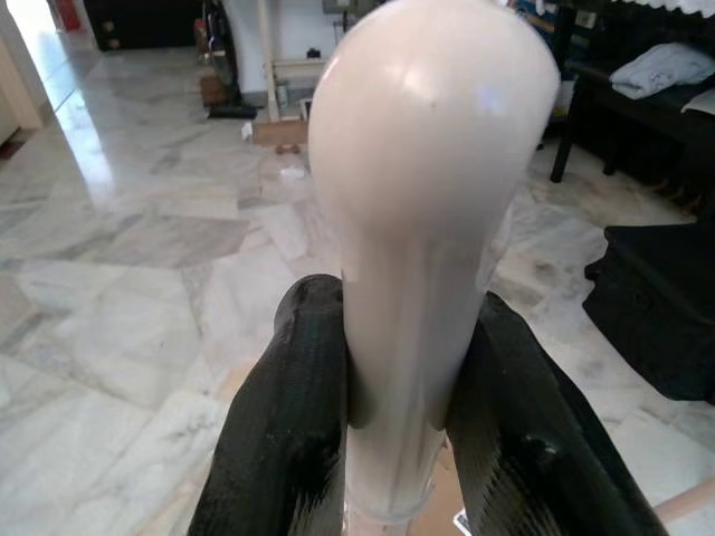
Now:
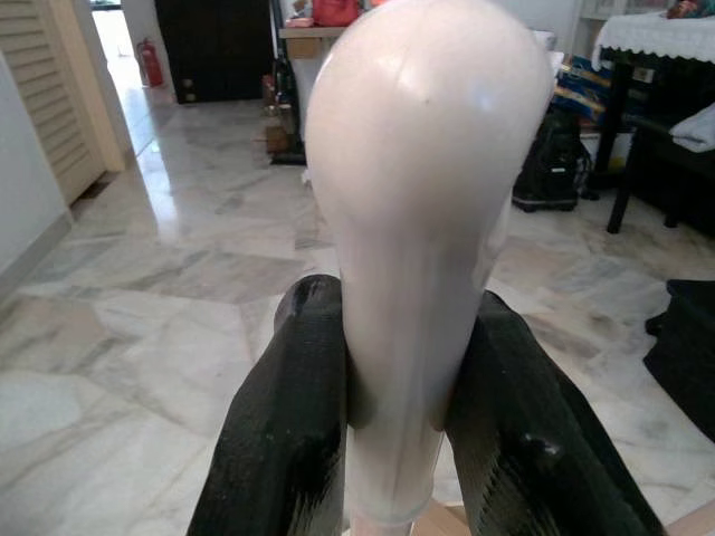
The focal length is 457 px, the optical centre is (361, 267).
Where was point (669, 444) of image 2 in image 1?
[604, 382]
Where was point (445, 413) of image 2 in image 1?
on the gripper
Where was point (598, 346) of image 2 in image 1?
[541, 293]
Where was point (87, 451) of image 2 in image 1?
[19, 435]
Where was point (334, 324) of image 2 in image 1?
on the gripper
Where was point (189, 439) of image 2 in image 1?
[133, 413]
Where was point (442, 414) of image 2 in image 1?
on the gripper
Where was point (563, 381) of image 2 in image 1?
on the gripper
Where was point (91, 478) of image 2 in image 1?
[25, 462]
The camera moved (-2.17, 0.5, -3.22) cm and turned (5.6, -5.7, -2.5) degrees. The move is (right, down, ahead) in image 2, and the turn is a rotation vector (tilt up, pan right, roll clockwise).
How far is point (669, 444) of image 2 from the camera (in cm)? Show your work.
In image 1: (604, 382)
Lens distortion: small
With the camera's turn undone = (604, 382) rotated by (-5.6, 5.7, 2.5) degrees = (668, 452)
Shift in y = 452 − 444 = 8 px, too small to triangulate
Depth ≈ 99.0 cm
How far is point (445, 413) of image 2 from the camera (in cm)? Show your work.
In image 1: it moves with the camera, so can't triangulate
Depth ≈ 8.1 cm
